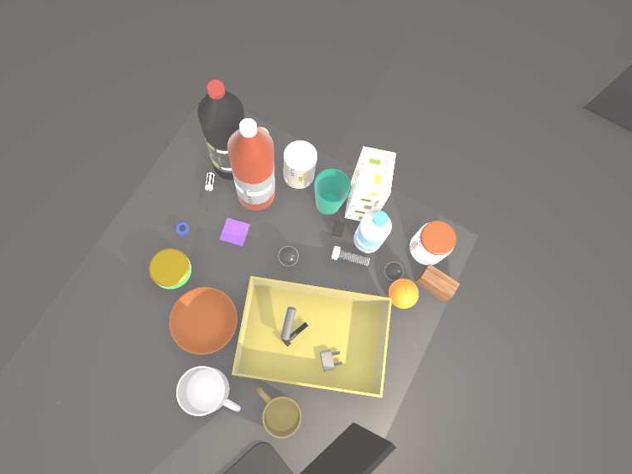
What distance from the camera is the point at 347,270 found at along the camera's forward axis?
1093 millimetres

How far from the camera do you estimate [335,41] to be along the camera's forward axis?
2.21 m

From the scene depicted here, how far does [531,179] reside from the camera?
2082 millimetres

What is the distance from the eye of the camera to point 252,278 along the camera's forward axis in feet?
3.27

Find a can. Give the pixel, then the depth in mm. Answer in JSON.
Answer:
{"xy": [169, 268], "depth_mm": 1030}

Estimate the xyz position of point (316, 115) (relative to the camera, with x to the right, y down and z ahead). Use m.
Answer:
(0.000, -0.533, 2.095)

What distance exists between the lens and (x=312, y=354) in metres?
1.03

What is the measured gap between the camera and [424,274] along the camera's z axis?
105.3 cm

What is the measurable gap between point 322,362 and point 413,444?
93.1 centimetres

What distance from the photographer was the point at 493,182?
206.3cm

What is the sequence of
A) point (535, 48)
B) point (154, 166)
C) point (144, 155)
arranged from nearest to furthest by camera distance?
point (154, 166), point (144, 155), point (535, 48)

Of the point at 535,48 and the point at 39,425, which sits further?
the point at 535,48

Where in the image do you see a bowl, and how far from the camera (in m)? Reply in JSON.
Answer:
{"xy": [203, 320], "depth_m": 1.034}

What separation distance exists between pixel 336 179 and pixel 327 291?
0.25 meters

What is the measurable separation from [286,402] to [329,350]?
13.8cm

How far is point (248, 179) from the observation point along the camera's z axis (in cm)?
94.8

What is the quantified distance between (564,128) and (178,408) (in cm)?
202.7

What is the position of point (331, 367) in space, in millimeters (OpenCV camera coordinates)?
(34, 274, 1011)

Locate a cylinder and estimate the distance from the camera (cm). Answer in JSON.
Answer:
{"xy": [288, 323], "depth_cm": 99.8}

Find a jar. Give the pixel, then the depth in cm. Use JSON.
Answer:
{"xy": [432, 242], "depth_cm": 102.7}
